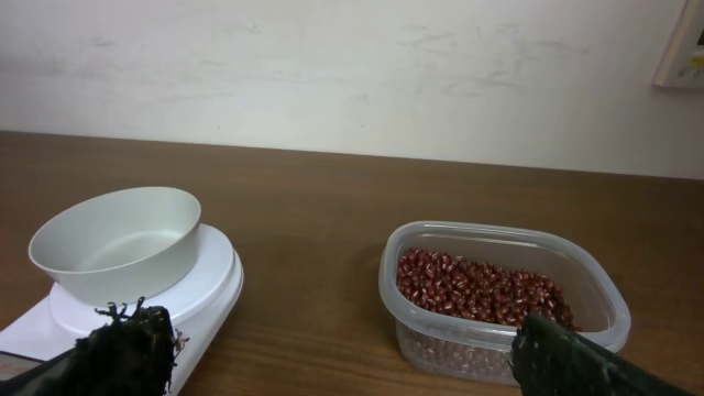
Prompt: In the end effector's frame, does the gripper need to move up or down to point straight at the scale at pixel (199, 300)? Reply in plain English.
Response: It's down.

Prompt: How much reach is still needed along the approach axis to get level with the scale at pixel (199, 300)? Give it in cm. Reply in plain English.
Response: About 14.7 cm, forward only.

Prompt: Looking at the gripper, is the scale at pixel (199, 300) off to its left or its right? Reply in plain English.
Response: My answer: left.

